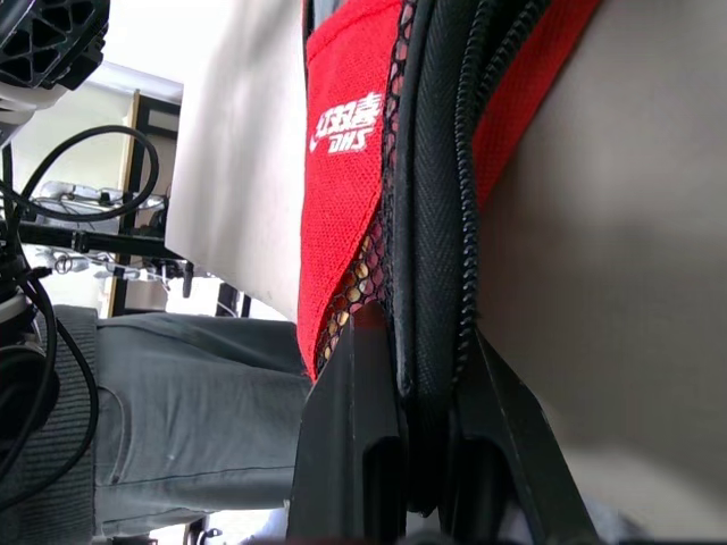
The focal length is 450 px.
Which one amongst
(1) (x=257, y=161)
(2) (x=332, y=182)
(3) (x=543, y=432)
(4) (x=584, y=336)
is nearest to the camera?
(3) (x=543, y=432)

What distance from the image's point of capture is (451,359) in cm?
6.5

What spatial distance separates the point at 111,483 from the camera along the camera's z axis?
47.6 cm

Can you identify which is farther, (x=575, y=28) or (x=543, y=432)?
(x=575, y=28)

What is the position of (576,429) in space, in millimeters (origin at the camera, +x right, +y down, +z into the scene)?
(49, 35, 99)

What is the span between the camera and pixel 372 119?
0.14m

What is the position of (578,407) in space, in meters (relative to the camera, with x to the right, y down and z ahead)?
(0.049, 0.030, 0.098)

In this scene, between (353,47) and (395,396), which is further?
(353,47)

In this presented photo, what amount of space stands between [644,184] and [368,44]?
3.76 inches

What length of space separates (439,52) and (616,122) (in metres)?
0.05

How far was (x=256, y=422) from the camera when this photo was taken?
0.56 meters

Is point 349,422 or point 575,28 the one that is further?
point 575,28

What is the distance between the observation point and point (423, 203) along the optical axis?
6.8cm

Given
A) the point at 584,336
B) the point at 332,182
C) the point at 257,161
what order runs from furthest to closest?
the point at 257,161
the point at 332,182
the point at 584,336

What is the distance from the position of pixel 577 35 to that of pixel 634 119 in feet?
0.08

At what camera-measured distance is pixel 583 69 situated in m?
0.10

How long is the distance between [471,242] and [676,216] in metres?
0.05

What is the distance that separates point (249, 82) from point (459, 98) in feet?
1.05

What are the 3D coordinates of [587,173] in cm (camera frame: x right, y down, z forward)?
(5.2, -2.2, 10.1)

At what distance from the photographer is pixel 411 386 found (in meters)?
0.07

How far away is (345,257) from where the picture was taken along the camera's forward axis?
0.12 metres

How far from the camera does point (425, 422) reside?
66 mm

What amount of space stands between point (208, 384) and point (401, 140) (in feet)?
1.83
